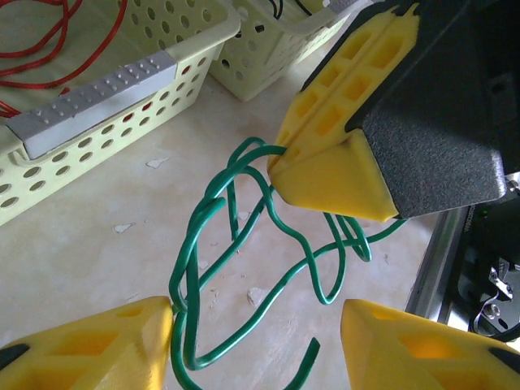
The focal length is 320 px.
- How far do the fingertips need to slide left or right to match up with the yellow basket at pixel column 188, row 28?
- 0.047 meters left
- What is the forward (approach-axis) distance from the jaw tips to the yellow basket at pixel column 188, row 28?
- Around 0.175 meters
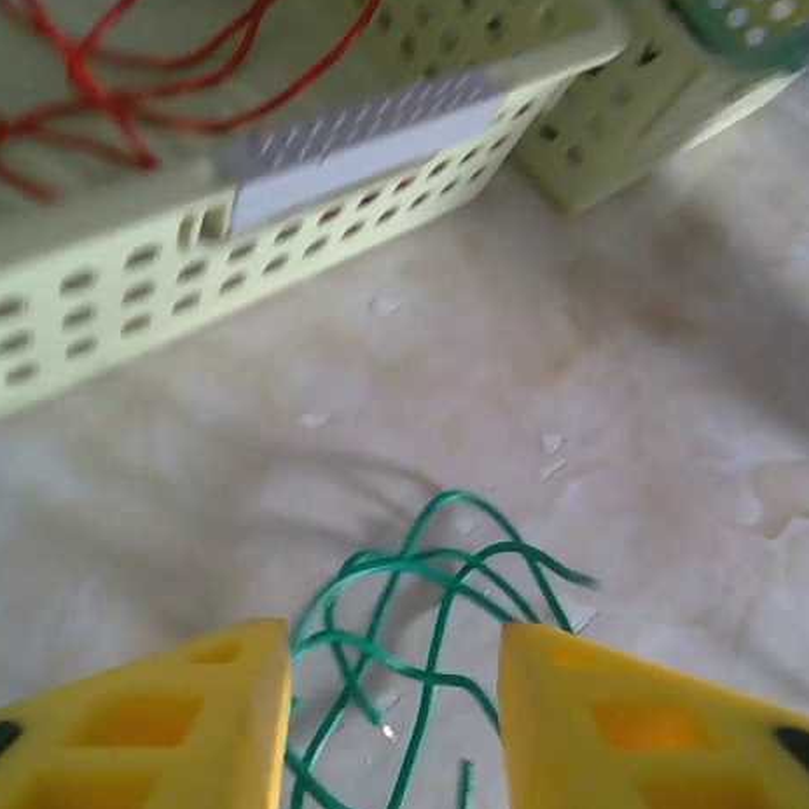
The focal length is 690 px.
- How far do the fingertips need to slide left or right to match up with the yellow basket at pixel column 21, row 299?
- 0.074 meters left
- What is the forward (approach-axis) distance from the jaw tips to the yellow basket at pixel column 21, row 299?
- Around 0.061 meters
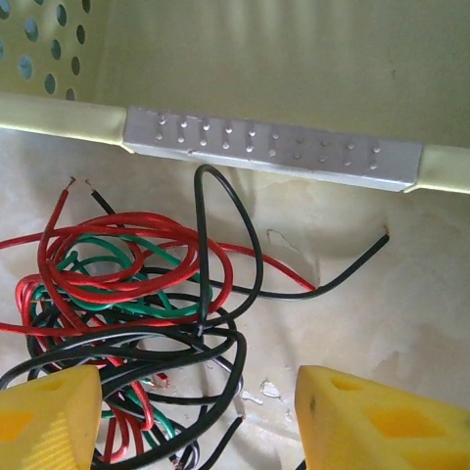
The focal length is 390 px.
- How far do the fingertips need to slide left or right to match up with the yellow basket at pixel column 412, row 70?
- 0.096 meters right
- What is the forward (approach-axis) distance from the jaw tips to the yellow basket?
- Around 0.115 meters
